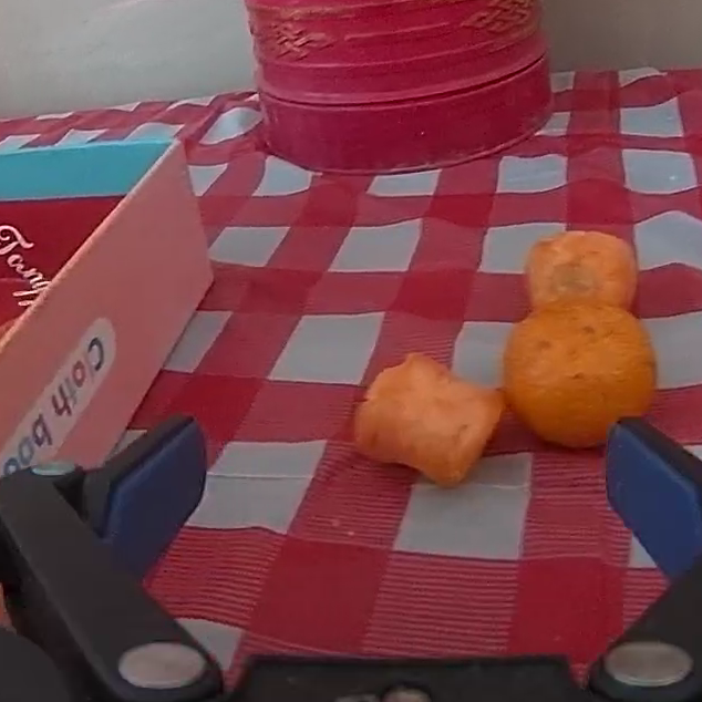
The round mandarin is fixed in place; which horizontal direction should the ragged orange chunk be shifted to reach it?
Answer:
Right
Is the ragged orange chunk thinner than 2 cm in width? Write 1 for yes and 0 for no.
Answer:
0
